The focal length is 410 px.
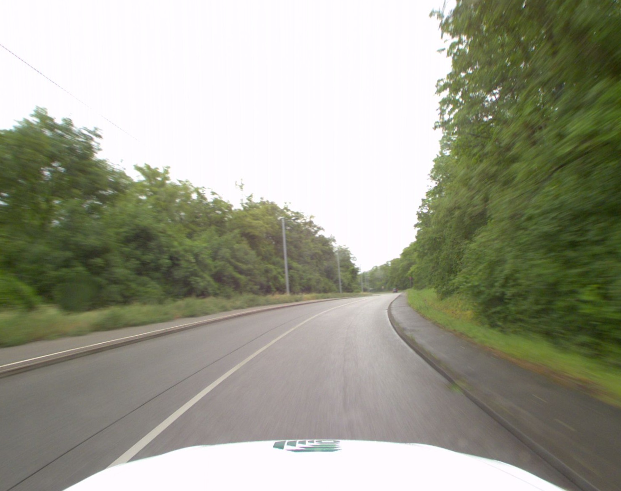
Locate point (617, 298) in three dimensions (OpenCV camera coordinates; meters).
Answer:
(5.65, 0.99, 7.65)

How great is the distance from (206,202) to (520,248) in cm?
4138

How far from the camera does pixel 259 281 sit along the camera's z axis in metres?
41.5

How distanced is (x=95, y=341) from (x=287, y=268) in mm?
43359

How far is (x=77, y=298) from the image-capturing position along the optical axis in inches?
709

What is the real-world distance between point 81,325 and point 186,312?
8214 millimetres

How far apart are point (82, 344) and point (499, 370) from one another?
966 cm

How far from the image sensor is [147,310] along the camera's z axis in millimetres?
17880

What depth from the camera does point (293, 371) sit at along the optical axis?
7093 millimetres

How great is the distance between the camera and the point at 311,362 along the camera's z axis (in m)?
8.12

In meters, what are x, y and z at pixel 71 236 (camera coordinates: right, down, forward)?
(-11.44, -0.40, 19.42)

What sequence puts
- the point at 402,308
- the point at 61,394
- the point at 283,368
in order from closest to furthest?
the point at 61,394 < the point at 283,368 < the point at 402,308

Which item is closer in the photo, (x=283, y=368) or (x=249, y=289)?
(x=283, y=368)

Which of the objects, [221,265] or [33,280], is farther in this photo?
[221,265]

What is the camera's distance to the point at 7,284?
15.4 metres

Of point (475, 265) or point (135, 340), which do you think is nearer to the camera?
point (135, 340)

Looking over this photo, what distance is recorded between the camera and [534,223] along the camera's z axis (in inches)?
424

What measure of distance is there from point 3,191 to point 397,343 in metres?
20.1

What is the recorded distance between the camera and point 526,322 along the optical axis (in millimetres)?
10524

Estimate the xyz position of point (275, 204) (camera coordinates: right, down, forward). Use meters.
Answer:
(-5.88, -6.38, 67.17)

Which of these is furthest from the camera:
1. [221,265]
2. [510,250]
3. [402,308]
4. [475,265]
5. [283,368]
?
[221,265]

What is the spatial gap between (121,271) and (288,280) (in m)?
25.4

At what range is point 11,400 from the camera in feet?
17.6
